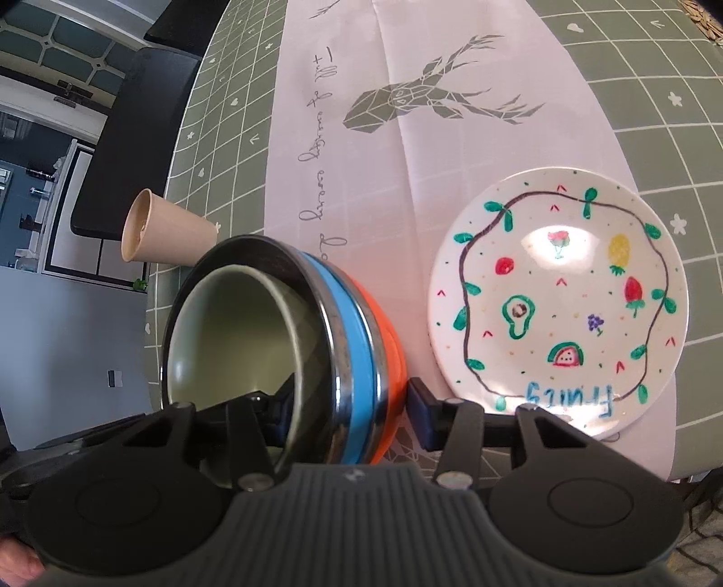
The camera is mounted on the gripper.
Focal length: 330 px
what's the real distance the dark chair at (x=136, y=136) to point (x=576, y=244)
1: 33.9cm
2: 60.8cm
2: 60.8cm

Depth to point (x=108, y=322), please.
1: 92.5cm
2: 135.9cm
2: 135.9cm

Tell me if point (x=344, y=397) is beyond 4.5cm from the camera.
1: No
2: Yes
2: Yes

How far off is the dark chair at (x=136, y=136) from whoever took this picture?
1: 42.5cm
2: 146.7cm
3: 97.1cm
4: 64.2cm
1: 42.5cm

